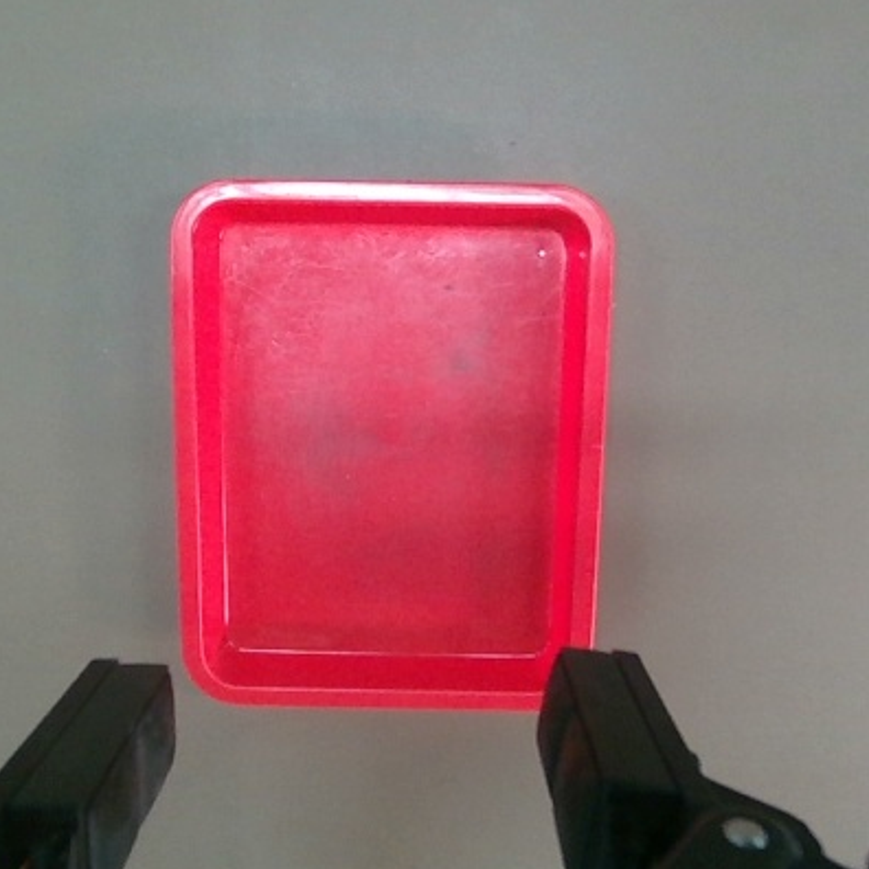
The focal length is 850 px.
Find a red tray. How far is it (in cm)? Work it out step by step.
Pixel: (391, 345)
Opposite edges: (385, 706), (392, 186)
Apparent size = sqrt((392 - 385)^2 + (706 - 186)^2) = 520 px
Real size: about 32.9 cm
Depth = focal length * real size / apparent size = 850 * 32.9 / 520 = 53.8 cm
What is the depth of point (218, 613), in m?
0.563
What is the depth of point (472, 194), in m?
0.508
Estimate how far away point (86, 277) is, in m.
0.540
